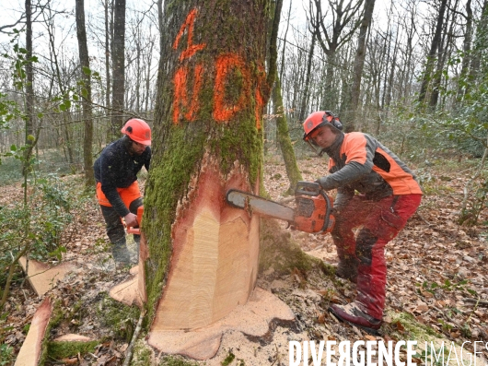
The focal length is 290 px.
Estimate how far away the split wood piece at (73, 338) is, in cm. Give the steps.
Edges: (55, 338), (92, 339)
Real size ≈ 23.8 cm
Size in pixels = √((92 - 55)² + (339 - 338)²) = 37 px
Depth = focal length × real size / size in pixels = 290 × 23.8 / 37 = 186.5 cm
